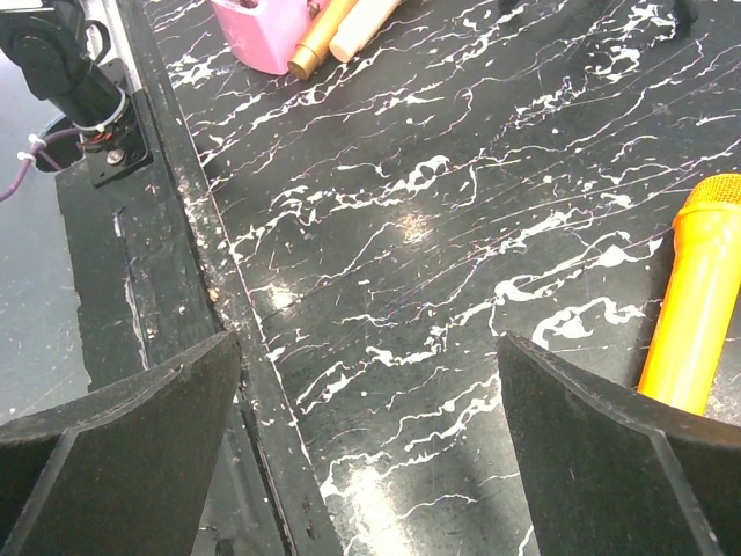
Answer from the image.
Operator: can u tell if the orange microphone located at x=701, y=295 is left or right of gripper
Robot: right
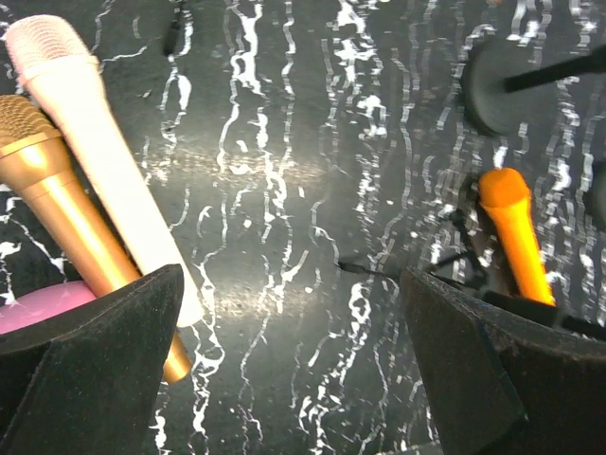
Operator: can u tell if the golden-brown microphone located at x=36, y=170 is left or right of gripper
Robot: left
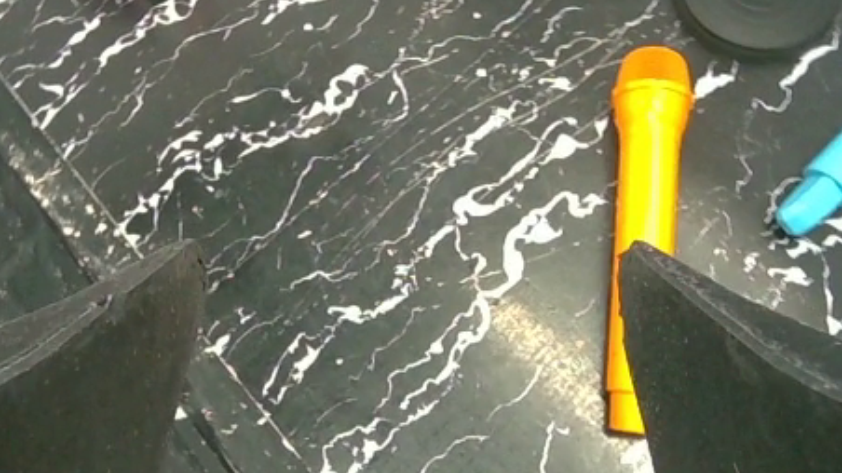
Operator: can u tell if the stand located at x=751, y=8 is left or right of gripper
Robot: right
